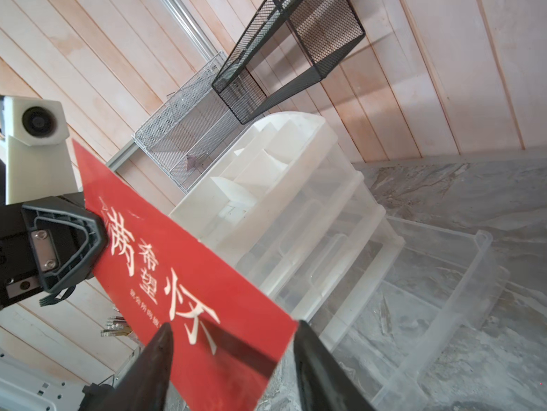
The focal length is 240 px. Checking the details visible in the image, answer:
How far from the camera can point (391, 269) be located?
15.44 inches

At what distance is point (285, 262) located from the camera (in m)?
0.311

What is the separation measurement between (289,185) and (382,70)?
1.182 feet

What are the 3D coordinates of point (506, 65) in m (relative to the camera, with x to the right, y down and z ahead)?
(0.315, -0.180, 0.378)

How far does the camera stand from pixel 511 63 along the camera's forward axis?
0.375m

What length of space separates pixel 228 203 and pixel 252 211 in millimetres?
152

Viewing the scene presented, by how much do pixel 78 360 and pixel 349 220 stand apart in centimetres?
82.7

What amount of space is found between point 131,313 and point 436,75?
0.540 meters

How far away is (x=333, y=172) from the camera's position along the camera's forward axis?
32.8 centimetres

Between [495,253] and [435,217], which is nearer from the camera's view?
[495,253]

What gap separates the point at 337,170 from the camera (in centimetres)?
33.1

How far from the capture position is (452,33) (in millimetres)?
390

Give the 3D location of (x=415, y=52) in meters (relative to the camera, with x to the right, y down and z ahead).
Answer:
(0.235, -0.242, 0.438)

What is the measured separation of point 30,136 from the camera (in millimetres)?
140

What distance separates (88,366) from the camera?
62.3 centimetres

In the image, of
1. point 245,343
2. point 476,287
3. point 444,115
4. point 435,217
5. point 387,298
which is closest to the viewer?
point 245,343

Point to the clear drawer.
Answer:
[439,285]

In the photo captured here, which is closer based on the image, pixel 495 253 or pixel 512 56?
pixel 495 253
